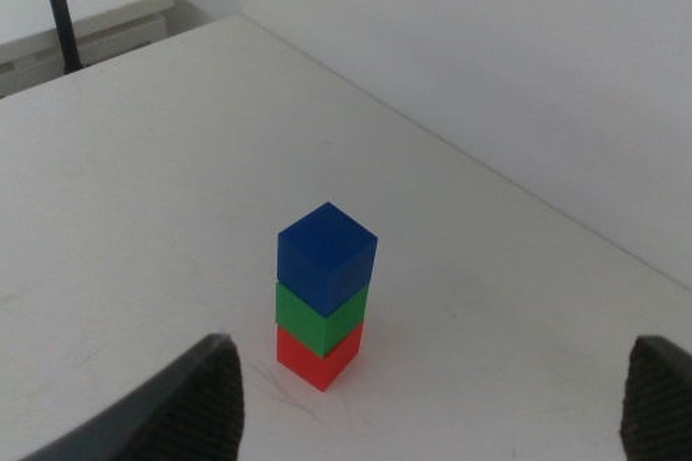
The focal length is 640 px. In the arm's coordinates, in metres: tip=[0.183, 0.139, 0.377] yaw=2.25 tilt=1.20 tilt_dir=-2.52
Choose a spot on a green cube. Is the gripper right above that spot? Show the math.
Green cube: pixel (317, 329)
Where the gripper would land: below the picture
Offset right in the picture ≈ -0.027 m
Offset up in the picture ≈ 0.220 m
Picture right, in the arm's axes = (cos(yaw), sin(yaw)) = (cos(2.25), sin(2.25)) = (-0.628, 0.778)
Picture up, in the arm's axes = (-sin(yaw), cos(yaw)) = (-0.778, -0.628)
Move = offset right · picture right + offset up · picture up = -0.027 · (-0.628, 0.778) + 0.220 · (-0.778, -0.628) = (-0.154, -0.159) m
Goal = tip + move = (0.183, 0.139) + (-0.154, -0.159) = (0.029, -0.020) m
Distance to move = √((-0.154)² + (-0.159)²) = 0.221 m
Lined up (within 0.02 m)? 0.221 ≥ 0.02, so no
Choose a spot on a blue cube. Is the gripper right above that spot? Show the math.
Blue cube: pixel (327, 245)
Where the gripper would land: below the picture
Offset right in the picture ≈ -0.028 m
Offset up in the picture ≈ 0.236 m
Picture right, in the arm's axes = (cos(yaw), sin(yaw)) = (cos(2.25), sin(2.25)) = (-0.628, 0.778)
Picture up, in the arm's axes = (-sin(yaw), cos(yaw)) = (-0.778, -0.628)
Move = offset right · picture right + offset up · picture up = -0.028 · (-0.628, 0.778) + 0.236 · (-0.778, -0.628) = (-0.166, -0.170) m
Goal = tip + move = (0.183, 0.139) + (-0.166, -0.170) = (0.017, -0.031) m
Distance to move = √((-0.166)² + (-0.170)²) = 0.238 m
Lined up (within 0.02 m)? 0.238 ≥ 0.02, so no
